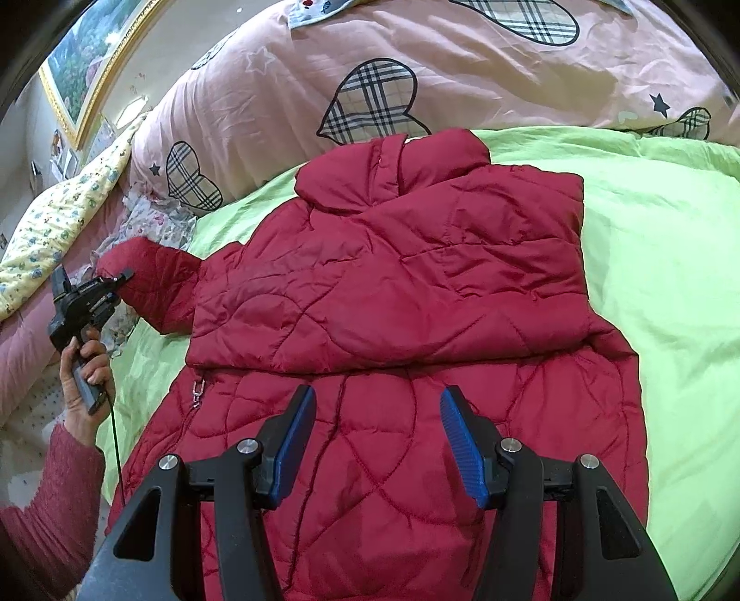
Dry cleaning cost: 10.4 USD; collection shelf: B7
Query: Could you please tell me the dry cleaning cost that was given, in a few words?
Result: 10.4 USD
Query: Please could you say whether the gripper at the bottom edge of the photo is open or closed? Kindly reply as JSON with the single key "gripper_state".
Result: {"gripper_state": "open"}
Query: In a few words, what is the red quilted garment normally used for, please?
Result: Keeping warm in cold weather
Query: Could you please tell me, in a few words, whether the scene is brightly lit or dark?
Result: Brightly lit
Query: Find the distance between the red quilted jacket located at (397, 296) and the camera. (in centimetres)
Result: 20.7 centimetres
